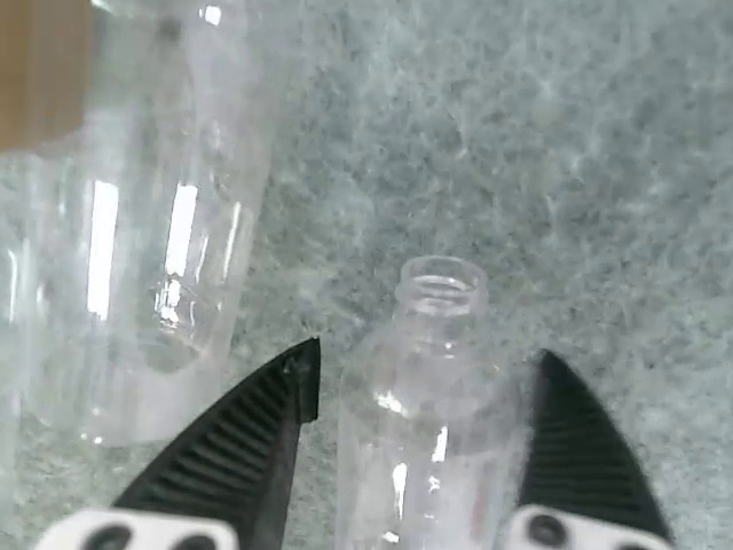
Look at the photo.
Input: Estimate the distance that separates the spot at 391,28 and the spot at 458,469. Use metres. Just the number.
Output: 0.11
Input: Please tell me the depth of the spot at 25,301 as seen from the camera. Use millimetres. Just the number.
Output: 143
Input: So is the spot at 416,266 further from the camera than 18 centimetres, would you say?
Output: no
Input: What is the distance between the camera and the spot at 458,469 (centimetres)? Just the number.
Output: 14
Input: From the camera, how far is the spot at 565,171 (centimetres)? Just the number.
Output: 12
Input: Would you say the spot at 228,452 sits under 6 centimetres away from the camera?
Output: no
